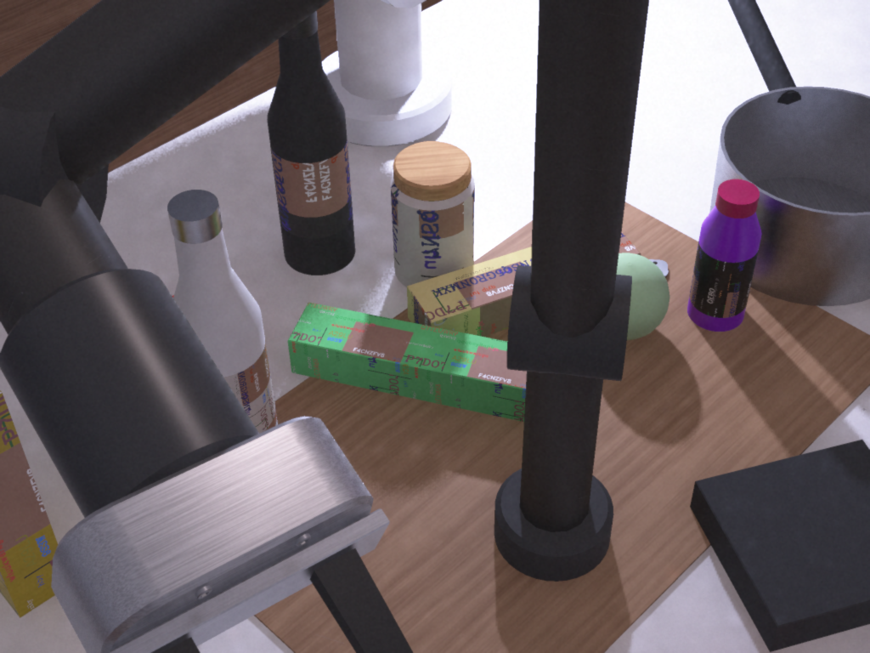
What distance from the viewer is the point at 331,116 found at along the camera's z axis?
962 millimetres

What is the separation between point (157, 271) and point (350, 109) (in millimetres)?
239

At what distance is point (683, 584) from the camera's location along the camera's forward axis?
834 millimetres

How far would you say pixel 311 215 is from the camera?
1010 mm

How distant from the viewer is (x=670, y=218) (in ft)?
3.62

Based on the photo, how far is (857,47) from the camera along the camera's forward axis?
1.29 meters

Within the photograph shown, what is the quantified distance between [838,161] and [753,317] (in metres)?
0.19

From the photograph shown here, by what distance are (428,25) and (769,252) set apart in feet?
1.63

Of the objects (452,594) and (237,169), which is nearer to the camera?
(452,594)

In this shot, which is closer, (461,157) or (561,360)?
(561,360)

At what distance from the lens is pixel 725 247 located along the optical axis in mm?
940

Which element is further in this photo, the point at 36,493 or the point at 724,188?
the point at 724,188

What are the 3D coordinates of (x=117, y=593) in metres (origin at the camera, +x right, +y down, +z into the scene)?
(-0.089, 0.075, 0.357)

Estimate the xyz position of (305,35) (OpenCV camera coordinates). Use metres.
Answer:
(-0.093, -0.208, 0.916)

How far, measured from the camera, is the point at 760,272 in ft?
3.34

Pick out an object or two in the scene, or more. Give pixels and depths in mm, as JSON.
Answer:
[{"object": "box", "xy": [794, 541], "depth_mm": 819}]

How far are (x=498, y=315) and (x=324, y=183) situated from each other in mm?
170

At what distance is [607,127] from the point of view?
56.0 centimetres
